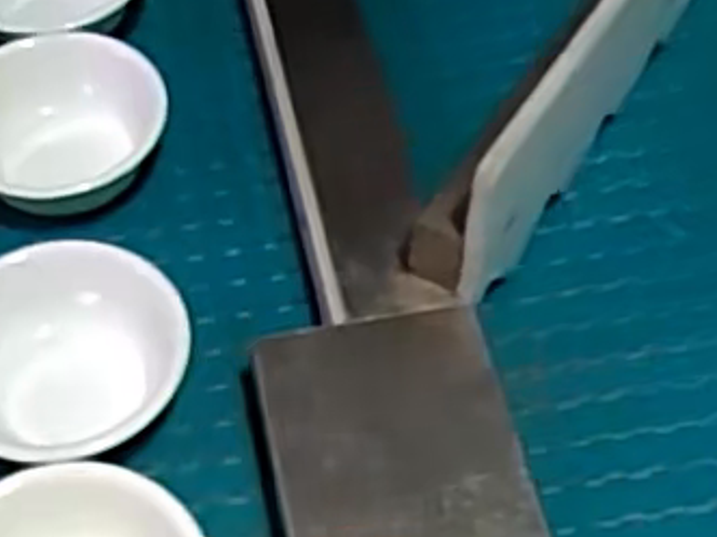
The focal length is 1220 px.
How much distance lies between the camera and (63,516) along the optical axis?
46.7cm

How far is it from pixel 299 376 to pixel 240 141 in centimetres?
17.8

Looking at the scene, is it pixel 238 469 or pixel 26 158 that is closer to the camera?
pixel 238 469

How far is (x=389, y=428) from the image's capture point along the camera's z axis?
0.497 meters

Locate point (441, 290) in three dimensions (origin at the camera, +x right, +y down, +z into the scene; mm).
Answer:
(35, 10, 537)

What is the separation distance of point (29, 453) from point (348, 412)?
0.133 m

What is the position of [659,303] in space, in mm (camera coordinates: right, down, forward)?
(139, 17, 589)

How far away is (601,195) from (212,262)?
19.7 centimetres

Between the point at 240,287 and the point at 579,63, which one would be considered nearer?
the point at 579,63

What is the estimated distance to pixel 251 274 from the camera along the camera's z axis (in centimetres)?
59.3

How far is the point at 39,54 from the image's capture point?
2.067 feet

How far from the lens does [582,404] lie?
1.831 ft

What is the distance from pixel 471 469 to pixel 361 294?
0.097 m

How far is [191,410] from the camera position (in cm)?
54.8

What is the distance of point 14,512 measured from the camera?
46.6cm

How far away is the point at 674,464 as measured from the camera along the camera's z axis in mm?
539

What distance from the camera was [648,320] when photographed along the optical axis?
22.95 inches

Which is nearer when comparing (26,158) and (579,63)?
(579,63)

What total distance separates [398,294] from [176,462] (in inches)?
4.87

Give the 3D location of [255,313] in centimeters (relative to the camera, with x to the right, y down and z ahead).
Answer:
(-4.9, 2.2, 57.7)

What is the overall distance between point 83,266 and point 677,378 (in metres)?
0.272
